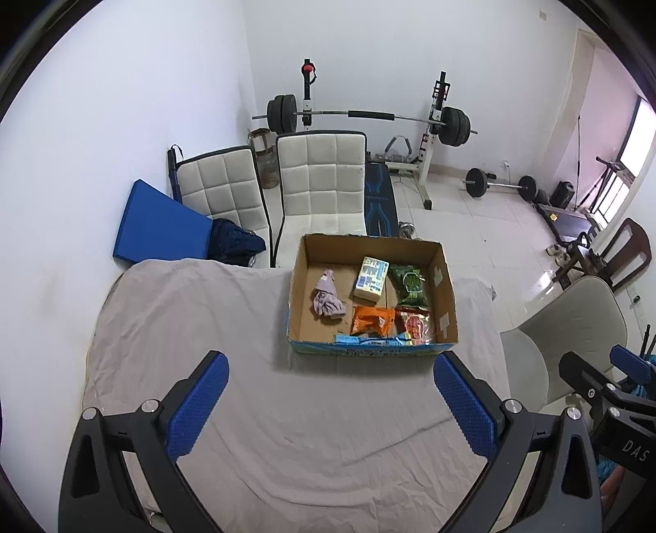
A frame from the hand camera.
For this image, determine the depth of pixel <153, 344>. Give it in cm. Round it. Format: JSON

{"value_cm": 52}

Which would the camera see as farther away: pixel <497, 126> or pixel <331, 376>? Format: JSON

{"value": "pixel <497, 126>"}

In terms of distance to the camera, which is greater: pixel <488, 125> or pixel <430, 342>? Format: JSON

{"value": "pixel <488, 125>"}

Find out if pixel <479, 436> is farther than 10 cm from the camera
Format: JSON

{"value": false}

